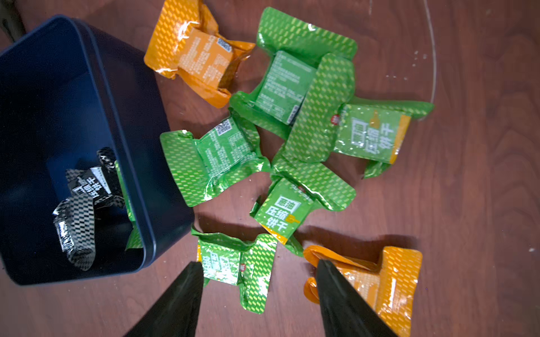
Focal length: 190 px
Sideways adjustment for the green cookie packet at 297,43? 2 centimetres right
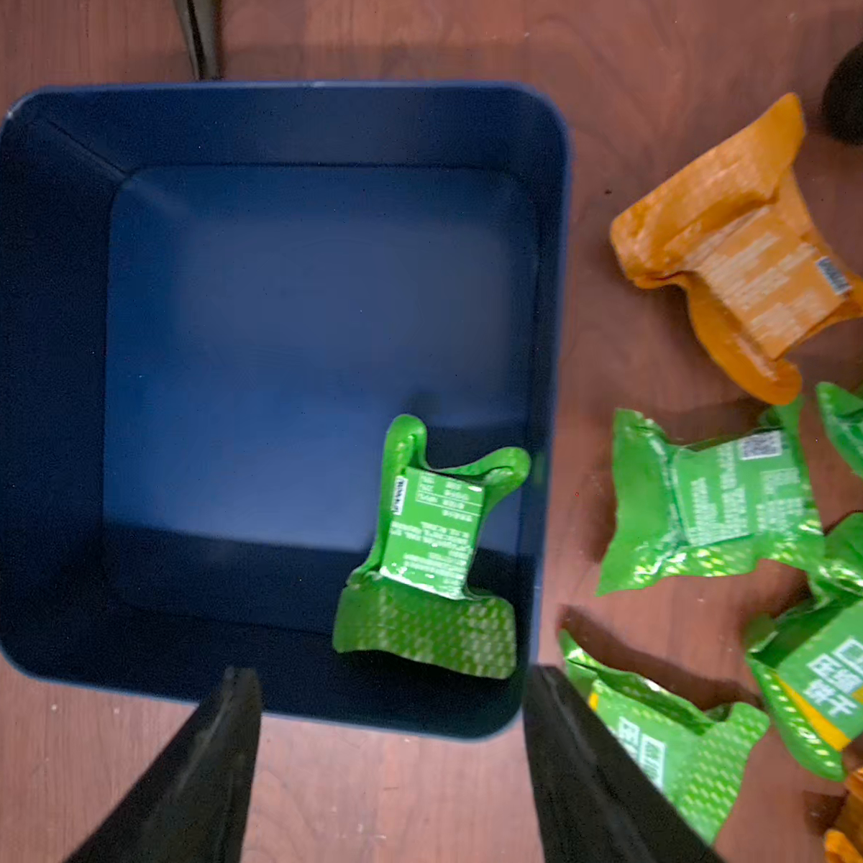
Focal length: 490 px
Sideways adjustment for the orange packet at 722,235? 11 centimetres right
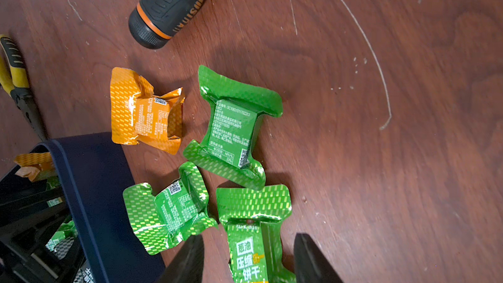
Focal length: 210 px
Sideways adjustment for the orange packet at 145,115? 10 centimetres left
